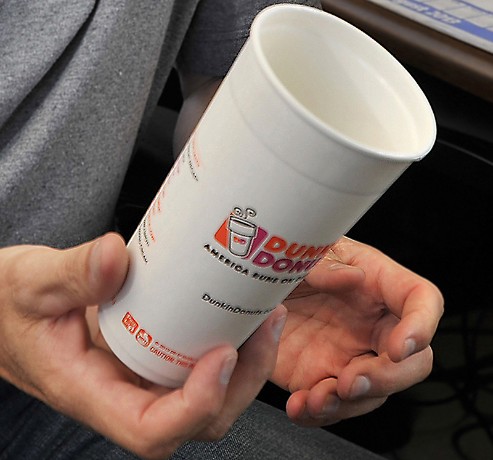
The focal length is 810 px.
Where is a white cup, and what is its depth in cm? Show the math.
Location: (265, 189)
Opposite edges: (130, 367), (373, 41)
Size in the image = √((373 - 130)² + (367 - 41)²) = 407 px
True size ≈ 18.5 cm
Distance = focal length · true size / size in the image = 810 · 18.5 / 407 = 36.8 cm
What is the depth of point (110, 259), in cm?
40.3
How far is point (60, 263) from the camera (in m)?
0.438
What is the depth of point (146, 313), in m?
0.408
